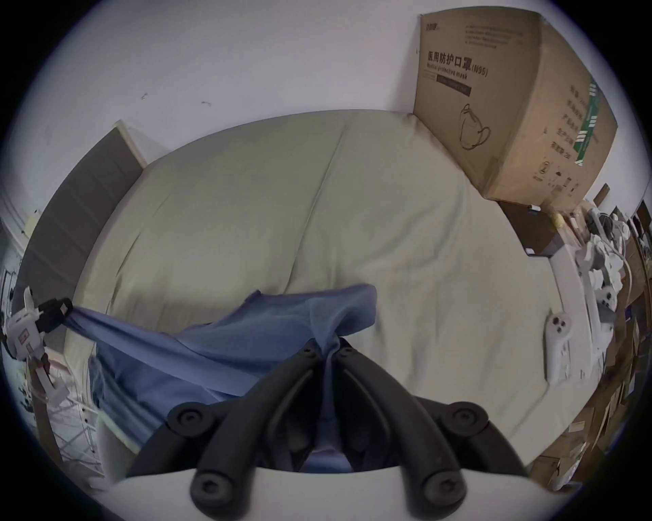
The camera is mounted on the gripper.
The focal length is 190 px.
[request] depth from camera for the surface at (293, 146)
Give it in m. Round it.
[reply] 0.48 m
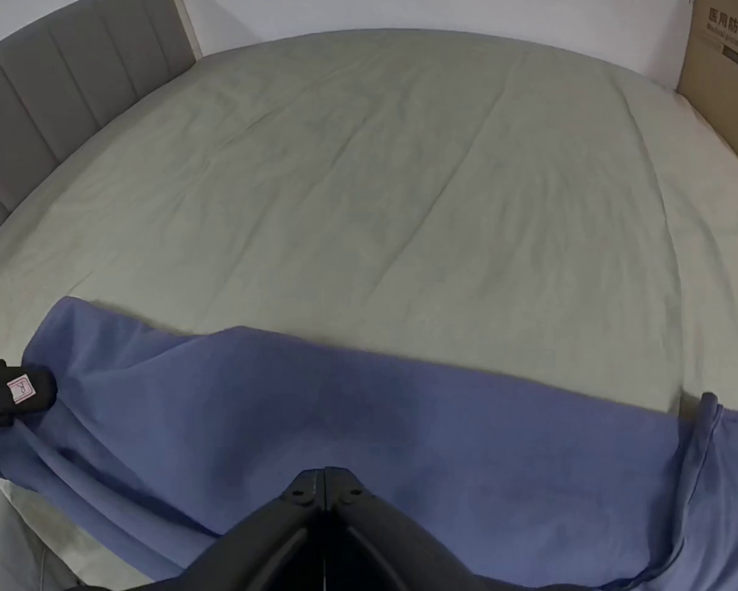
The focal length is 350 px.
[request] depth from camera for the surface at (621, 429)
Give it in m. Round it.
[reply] 0.16 m
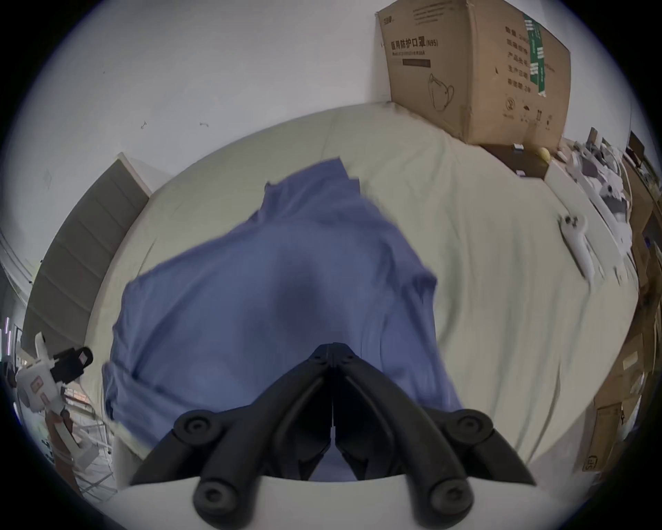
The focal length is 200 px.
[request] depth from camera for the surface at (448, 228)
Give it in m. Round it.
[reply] 0.24 m
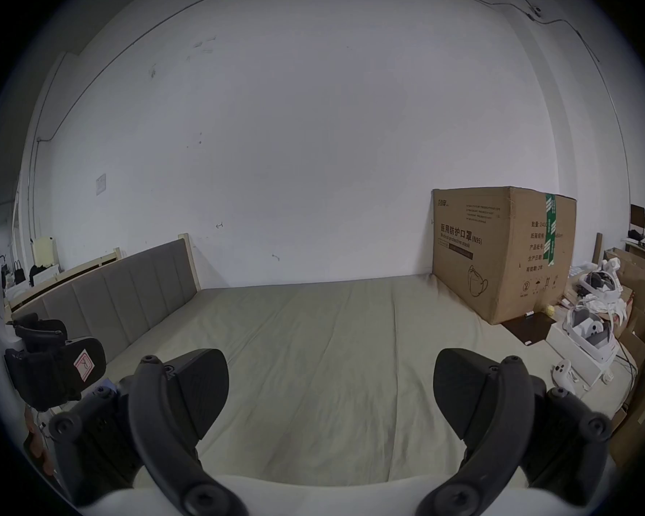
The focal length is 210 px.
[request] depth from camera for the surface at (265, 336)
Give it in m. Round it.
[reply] 0.70 m
